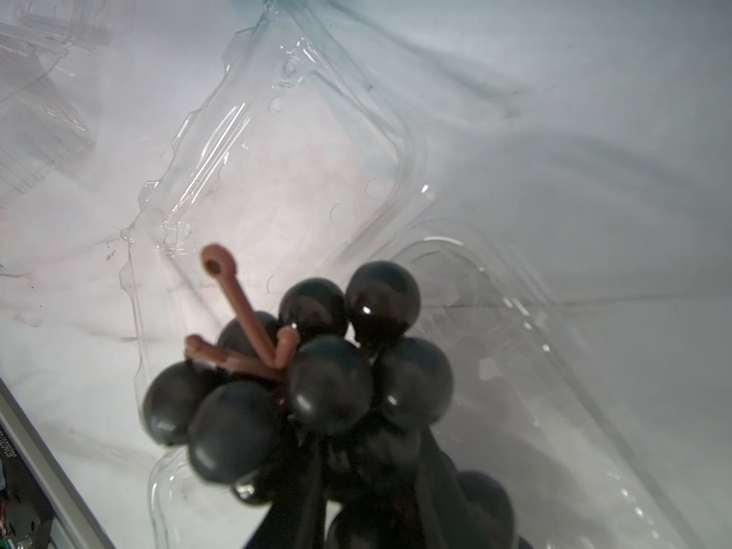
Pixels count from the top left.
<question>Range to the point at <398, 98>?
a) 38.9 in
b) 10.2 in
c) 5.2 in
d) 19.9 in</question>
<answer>c</answer>
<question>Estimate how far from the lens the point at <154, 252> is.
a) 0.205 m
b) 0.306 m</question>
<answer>a</answer>
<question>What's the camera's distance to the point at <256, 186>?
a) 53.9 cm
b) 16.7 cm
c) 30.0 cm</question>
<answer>b</answer>
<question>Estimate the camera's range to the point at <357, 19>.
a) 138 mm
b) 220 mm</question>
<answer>a</answer>
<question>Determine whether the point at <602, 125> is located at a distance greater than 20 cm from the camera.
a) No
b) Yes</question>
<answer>a</answer>
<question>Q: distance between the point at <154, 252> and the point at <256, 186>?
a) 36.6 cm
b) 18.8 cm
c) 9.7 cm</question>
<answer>c</answer>
